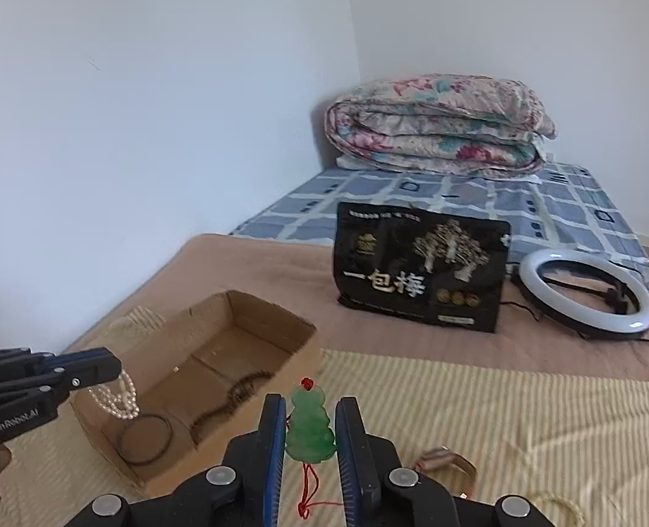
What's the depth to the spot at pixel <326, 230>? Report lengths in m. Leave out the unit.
0.803
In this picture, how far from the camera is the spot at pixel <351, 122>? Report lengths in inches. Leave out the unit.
46.2
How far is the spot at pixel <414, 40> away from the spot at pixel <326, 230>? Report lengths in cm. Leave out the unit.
111.7
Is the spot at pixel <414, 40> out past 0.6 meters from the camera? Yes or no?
yes
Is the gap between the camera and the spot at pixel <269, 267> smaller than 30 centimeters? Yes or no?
no
